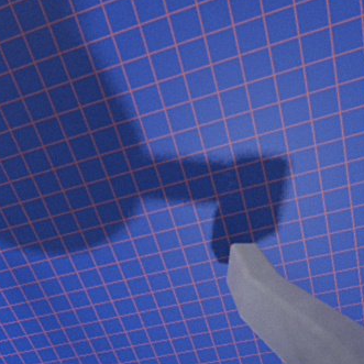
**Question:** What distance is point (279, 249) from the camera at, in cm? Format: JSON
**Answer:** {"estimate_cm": 15}

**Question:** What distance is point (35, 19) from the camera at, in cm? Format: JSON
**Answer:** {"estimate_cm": 11}

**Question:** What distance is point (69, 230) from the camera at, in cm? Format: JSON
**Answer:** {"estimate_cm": 14}

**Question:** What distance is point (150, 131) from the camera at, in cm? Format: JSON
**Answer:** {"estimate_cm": 13}

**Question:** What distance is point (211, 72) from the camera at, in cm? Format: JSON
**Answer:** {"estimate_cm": 12}

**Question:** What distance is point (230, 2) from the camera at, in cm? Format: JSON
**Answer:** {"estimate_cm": 11}

